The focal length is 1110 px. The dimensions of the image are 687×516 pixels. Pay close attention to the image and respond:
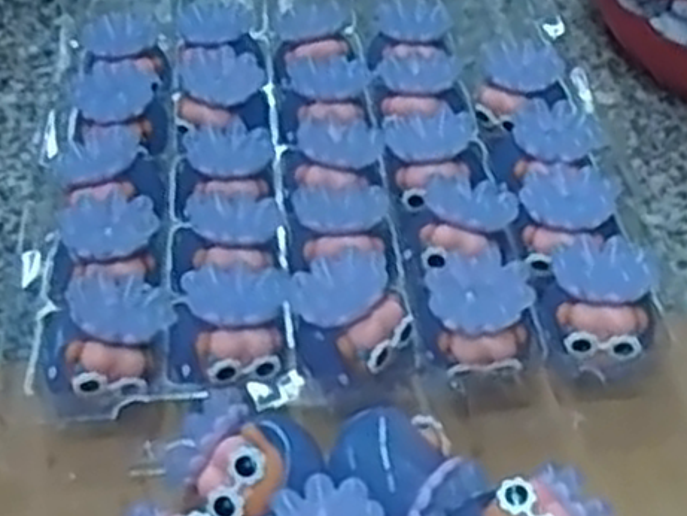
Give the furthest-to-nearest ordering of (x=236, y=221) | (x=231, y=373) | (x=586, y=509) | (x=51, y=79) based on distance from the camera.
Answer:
1. (x=51, y=79)
2. (x=236, y=221)
3. (x=231, y=373)
4. (x=586, y=509)

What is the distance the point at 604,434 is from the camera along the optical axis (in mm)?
417

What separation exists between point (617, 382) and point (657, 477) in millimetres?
36

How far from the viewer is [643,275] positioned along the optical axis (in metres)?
0.410

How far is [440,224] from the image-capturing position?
1.442ft

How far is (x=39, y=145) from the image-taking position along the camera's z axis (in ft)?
1.763

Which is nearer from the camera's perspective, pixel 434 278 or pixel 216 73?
pixel 434 278

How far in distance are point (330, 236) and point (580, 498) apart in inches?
5.42

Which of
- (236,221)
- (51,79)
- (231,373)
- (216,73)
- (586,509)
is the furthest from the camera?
(51,79)

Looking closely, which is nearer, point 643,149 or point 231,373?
point 231,373

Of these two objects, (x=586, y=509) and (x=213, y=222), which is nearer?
(x=586, y=509)

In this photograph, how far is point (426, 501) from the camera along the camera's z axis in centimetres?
35.9

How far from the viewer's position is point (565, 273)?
1.344 feet

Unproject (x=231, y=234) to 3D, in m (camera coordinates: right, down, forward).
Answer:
(-0.043, -0.009, 0.431)

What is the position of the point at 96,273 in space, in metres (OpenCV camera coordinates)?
(-0.093, 0.006, 0.416)

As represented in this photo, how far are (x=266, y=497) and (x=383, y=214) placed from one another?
131 millimetres

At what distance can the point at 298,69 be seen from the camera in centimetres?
51.3

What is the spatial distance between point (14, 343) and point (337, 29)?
0.706ft

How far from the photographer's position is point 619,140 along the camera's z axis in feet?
1.775

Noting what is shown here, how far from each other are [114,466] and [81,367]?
41 mm

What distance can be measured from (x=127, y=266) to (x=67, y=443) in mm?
69

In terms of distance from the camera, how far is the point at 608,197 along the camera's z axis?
17.53 inches

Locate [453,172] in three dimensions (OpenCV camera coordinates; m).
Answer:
(0.046, -0.036, 0.467)
